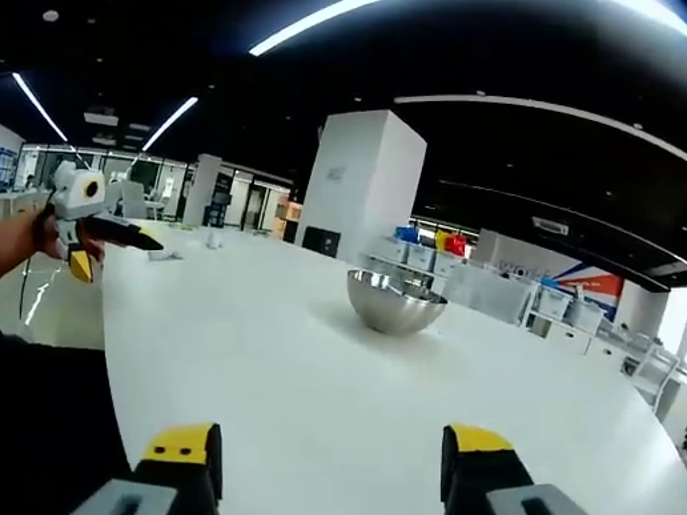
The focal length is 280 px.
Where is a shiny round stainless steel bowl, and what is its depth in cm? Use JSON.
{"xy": [396, 306], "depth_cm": 45.0}
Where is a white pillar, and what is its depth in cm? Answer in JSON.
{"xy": [366, 169], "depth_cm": 305.6}
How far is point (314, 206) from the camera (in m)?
3.583
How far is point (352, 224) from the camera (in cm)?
320.2
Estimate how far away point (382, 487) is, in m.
0.170
